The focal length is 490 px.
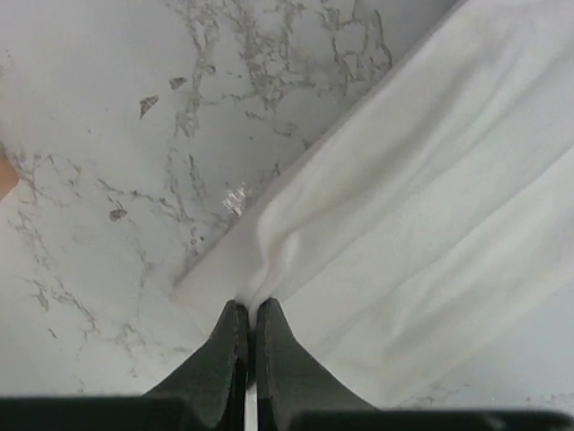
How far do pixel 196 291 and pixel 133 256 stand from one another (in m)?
0.041

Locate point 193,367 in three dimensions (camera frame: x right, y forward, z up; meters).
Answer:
(-0.017, 0.089, -0.029)

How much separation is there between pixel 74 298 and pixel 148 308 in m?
0.045

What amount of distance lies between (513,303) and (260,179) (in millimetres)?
160

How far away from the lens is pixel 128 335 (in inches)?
11.29

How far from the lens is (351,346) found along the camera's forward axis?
0.941 feet

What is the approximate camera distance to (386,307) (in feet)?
0.924

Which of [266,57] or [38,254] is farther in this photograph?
[38,254]

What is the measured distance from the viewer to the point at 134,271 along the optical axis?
279 mm

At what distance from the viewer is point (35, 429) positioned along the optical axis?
0.102 ft

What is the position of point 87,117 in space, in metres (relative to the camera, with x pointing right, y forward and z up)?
(-0.108, 0.262, 0.053)

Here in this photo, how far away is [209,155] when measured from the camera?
0.266m

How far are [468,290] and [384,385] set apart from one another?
0.075 metres

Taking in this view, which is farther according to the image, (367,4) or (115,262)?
(115,262)

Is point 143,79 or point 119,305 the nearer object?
point 143,79

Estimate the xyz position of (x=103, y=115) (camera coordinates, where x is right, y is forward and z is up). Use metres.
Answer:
(-0.099, 0.262, 0.053)

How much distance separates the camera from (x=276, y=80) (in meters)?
0.259

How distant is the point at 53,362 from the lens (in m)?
0.290

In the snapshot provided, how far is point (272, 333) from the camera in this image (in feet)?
0.358

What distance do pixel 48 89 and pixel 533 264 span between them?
0.282 m

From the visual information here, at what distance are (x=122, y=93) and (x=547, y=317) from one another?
26.8 centimetres
